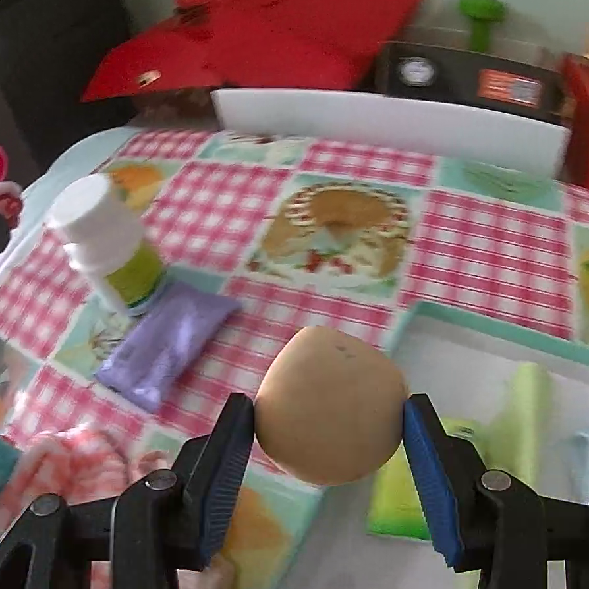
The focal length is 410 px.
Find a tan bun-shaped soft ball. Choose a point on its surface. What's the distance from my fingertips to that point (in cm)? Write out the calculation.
Where the fingertips would meet: at (326, 408), depth ≈ 12.9 cm
Tan bun-shaped soft ball: at (329, 404), depth ≈ 11.1 cm
Ahead = object depth - fingertip depth = 11.1 - 12.9 = -1.8 cm
Right of the fingertips ≈ 0.0 cm
Down from the fingertips ≈ -0.6 cm
Straight-line distance = sqrt(ahead^2 + right^2 + down^2) = sqrt((-1.8)^2 + 0.0^2 + (-0.6)^2) = 1.9 cm
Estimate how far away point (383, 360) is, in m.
0.122
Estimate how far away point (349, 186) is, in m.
0.330
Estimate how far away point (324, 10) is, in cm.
38.3
